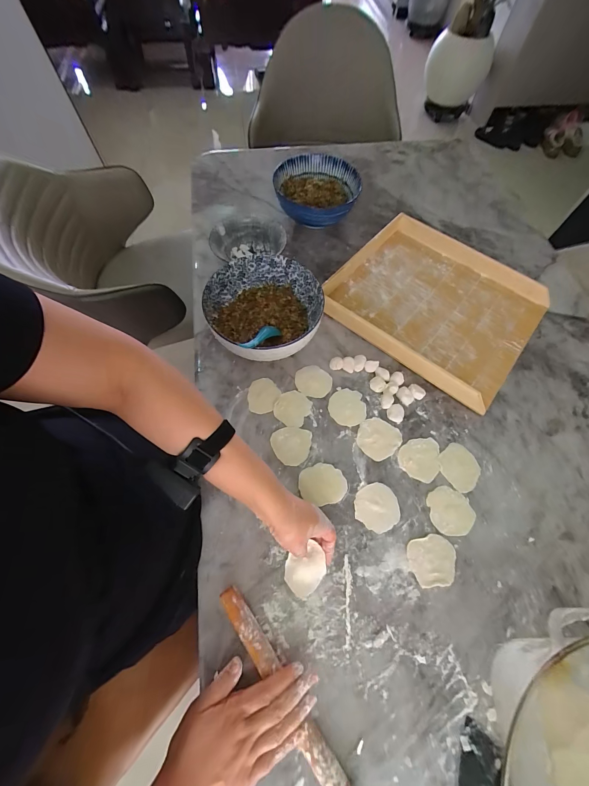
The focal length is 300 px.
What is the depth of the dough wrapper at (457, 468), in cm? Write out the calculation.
Edge pixels: (442, 451), (475, 486)
Actual span ~ 8.3 cm
Span in the image = sqrt((475 - 442)**2 + (486 - 451)**2) = 48 px
Distance = focal length * actual span / span in the image = 300 * 8.3 / 48 = 51.9 cm
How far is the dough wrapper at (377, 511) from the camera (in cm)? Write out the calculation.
Edge pixels: (377, 482), (378, 534)
Actual span ~ 8.3 cm
Span in the image = sqrt((378 - 377)**2 + (534 - 482)**2) = 52 px
Distance = focal length * actual span / span in the image = 300 * 8.3 / 52 = 47.9 cm
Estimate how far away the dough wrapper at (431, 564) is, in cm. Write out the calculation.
Edge pixels: (431, 533), (431, 588)
Actual span ~ 8.2 cm
Span in the image = 588 - 533 = 55 px
Distance = focal length * actual span / span in the image = 300 * 8.2 / 55 = 44.7 cm
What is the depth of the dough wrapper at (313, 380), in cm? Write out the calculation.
Edge pixels: (294, 382), (332, 382)
Actual span ~ 7.3 cm
Span in the image = 332 - 294 = 38 px
Distance = focal length * actual span / span in the image = 300 * 7.3 / 38 = 57.6 cm
